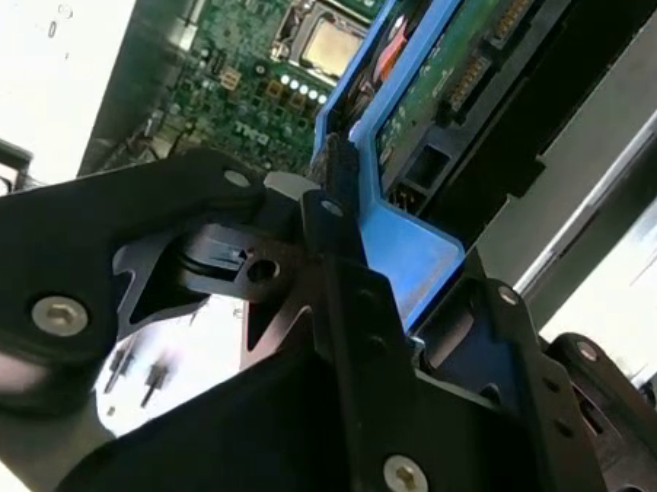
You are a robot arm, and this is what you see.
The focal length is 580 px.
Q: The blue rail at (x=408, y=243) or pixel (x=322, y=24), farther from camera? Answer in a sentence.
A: Between the blue rail at (x=408, y=243) and pixel (x=322, y=24), the more distant from the lens is pixel (x=322, y=24).
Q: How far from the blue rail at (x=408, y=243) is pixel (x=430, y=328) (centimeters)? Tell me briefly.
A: Pixel (x=430, y=328) and the blue rail at (x=408, y=243) are 2.1 centimeters apart.
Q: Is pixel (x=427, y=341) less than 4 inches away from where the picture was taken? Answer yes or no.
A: no
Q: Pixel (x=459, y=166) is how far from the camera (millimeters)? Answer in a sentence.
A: Relative to the camera, pixel (x=459, y=166) sits at a depth of 132 millimeters.
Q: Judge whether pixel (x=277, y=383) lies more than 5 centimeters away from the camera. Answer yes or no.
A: yes
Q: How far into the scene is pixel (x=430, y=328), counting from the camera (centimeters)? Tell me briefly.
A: The range from the camera to pixel (x=430, y=328) is 13.4 centimeters.
